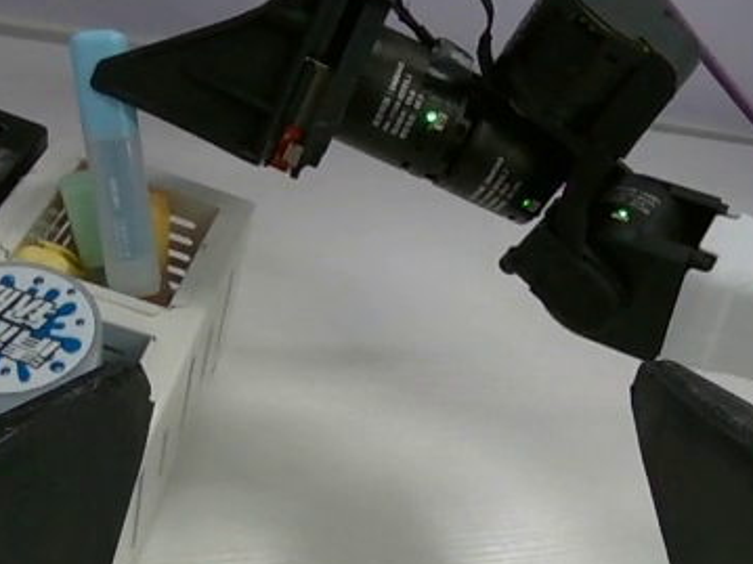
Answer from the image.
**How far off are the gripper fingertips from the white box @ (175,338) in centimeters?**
~23.4 centimetres

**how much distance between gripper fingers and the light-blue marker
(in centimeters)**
~25.3 centimetres

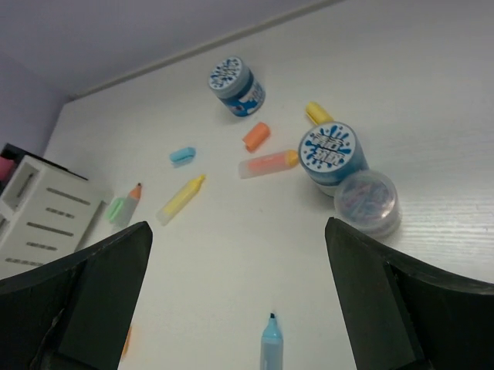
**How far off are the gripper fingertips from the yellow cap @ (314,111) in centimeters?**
~29.8 centimetres

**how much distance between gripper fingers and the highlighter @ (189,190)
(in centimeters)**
~33.9 centimetres

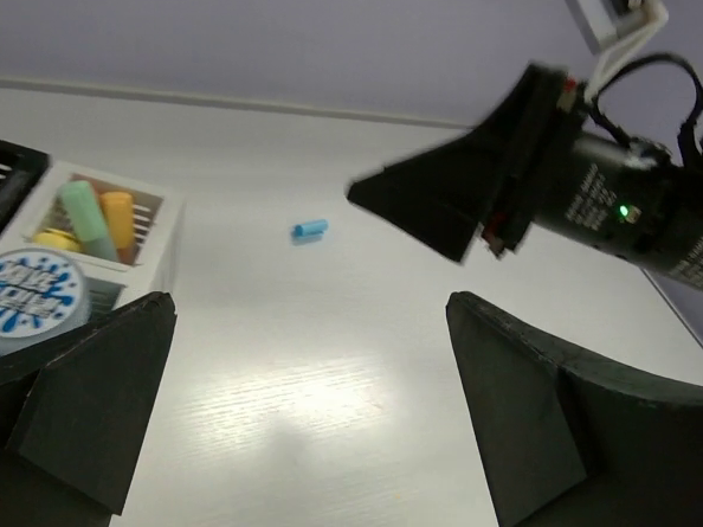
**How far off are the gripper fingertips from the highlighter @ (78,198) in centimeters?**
~27.8 centimetres

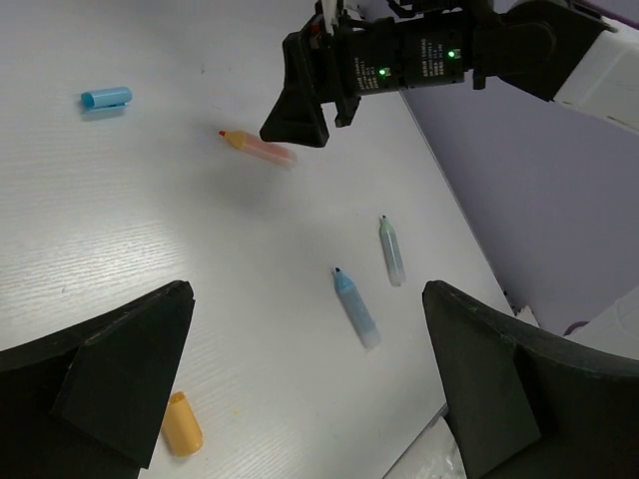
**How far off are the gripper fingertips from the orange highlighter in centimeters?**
~35.3 centimetres

